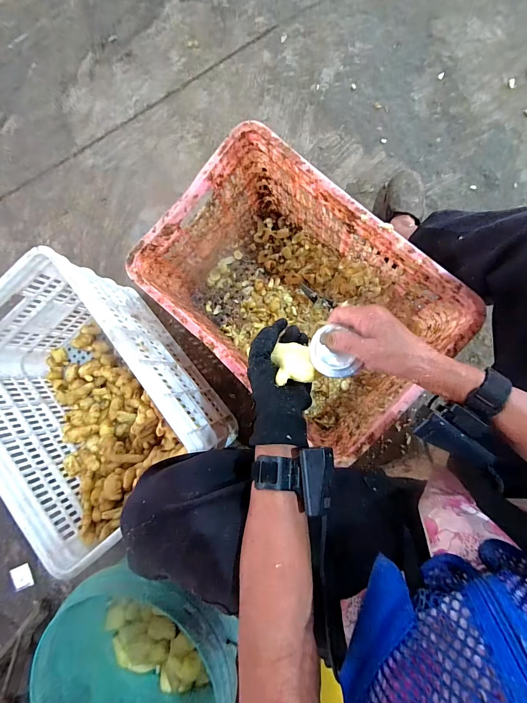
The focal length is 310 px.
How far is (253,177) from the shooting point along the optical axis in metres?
0.666

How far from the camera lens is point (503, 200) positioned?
2.354 ft

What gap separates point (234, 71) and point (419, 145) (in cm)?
52.9

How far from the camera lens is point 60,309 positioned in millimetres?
747

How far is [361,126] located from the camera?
2.557ft

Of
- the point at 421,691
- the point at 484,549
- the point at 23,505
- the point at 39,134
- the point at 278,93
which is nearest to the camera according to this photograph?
the point at 421,691

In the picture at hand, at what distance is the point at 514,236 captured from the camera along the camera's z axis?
1.286ft

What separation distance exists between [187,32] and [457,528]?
1269mm

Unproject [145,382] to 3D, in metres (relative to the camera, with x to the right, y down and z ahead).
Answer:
(-0.205, 0.053, 0.541)

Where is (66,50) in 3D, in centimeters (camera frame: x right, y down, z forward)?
(-58.7, -89.4, 92.7)

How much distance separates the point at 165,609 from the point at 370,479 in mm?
357

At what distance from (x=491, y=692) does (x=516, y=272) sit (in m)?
0.401

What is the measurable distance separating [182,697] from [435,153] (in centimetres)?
124.7

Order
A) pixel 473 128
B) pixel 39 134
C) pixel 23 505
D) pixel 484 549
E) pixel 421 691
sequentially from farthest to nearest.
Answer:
pixel 39 134 → pixel 473 128 → pixel 23 505 → pixel 484 549 → pixel 421 691

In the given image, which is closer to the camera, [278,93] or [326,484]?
[326,484]

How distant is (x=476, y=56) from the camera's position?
75.1 centimetres

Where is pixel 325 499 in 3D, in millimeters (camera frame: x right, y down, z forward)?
(65, 156, 330)

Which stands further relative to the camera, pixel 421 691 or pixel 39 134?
pixel 39 134

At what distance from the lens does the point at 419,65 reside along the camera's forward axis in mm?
768

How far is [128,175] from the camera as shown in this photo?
0.877 m

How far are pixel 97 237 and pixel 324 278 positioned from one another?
2.146 ft

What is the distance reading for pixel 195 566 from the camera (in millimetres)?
344

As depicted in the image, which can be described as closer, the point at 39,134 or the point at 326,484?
the point at 326,484
